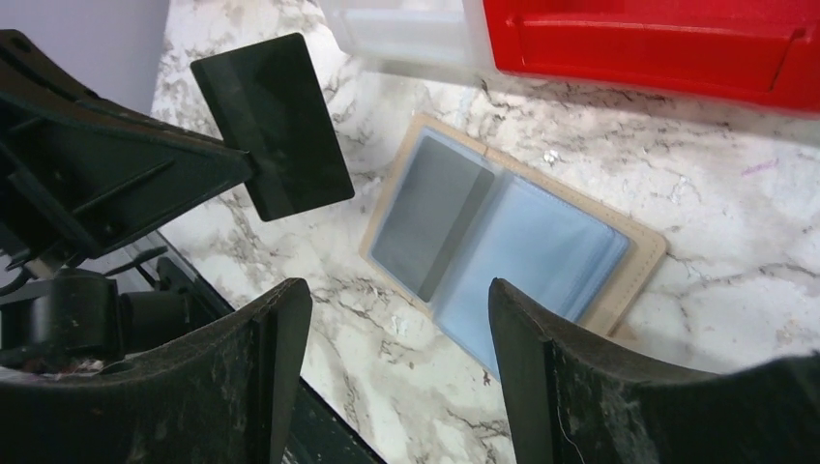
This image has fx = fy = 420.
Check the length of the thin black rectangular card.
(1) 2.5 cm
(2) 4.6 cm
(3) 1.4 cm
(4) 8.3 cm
4
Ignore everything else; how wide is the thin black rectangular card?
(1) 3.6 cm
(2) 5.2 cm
2
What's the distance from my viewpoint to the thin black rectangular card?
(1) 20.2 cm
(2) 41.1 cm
1
